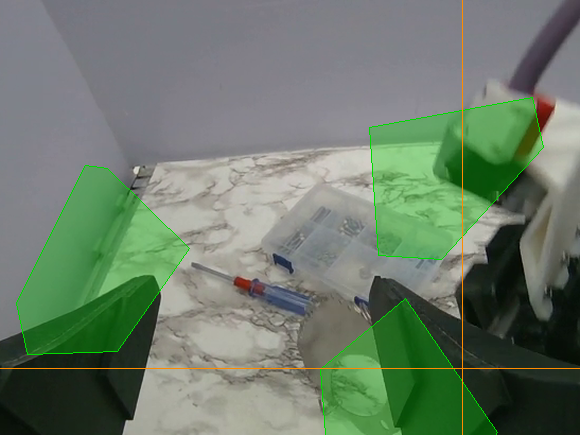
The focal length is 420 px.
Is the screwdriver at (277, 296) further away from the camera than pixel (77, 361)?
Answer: Yep.
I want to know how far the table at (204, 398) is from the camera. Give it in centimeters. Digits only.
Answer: 44.2
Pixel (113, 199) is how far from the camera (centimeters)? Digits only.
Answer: 72.4
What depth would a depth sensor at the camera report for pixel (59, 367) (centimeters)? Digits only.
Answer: 8.1
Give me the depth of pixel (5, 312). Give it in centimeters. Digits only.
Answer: 48.2
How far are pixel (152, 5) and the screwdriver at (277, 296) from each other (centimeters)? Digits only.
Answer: 43.4
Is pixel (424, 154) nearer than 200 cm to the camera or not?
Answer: Yep.
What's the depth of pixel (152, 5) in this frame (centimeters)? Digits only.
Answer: 58.0
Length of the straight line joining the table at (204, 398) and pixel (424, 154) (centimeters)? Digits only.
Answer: 48.9
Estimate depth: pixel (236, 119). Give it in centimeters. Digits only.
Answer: 70.5
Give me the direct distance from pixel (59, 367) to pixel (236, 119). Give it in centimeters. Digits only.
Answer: 65.5
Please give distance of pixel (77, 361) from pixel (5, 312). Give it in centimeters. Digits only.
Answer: 49.9
